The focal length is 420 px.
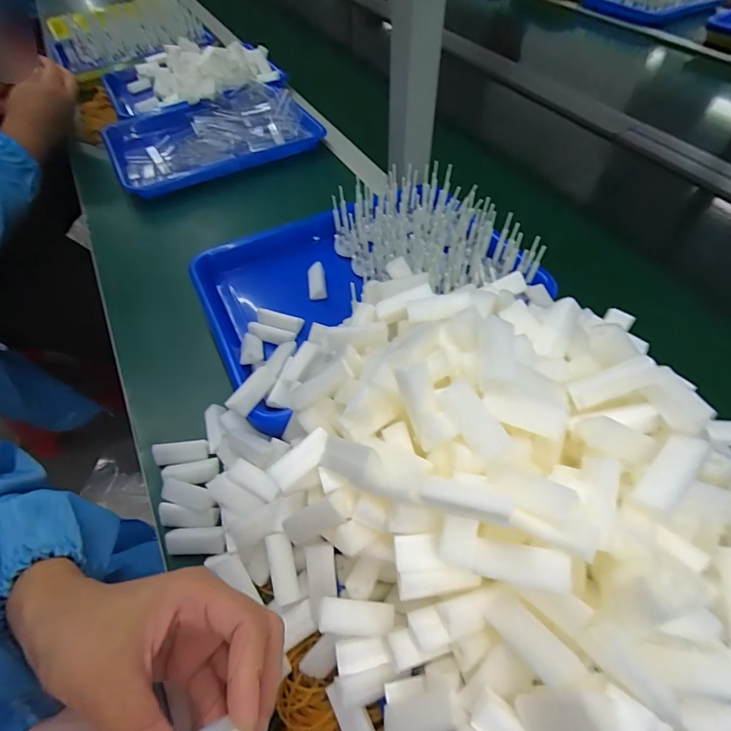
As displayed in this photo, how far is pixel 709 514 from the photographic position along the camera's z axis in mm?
226

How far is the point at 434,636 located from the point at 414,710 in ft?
0.136

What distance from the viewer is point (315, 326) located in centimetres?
39.3

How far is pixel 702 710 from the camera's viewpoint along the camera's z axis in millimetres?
190

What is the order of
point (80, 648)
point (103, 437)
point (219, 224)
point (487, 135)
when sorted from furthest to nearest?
1. point (487, 135)
2. point (103, 437)
3. point (219, 224)
4. point (80, 648)

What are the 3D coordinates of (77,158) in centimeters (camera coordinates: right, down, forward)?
(-53.0, -38.1, 77.0)

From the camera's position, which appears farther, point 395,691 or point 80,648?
point 395,691

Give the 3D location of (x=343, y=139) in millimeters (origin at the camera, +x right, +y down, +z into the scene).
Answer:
(-39, -402, 746)

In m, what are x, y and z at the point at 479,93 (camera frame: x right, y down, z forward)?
(0.328, -0.780, 1.201)

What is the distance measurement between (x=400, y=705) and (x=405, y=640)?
0.032m

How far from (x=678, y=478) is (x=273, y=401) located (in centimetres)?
27.4

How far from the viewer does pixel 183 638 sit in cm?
22.8

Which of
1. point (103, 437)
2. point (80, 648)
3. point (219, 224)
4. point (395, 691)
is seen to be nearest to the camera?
point (80, 648)

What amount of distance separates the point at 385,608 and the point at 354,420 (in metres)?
0.115

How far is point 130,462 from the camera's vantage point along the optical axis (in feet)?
2.917

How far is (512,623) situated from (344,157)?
73.6cm

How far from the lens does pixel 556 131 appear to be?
133.2 centimetres

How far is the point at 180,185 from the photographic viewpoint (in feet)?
2.227

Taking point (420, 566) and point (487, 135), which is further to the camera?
point (487, 135)

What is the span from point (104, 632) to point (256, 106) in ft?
2.674

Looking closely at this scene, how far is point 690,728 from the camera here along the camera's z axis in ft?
0.620

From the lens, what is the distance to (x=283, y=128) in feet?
2.371
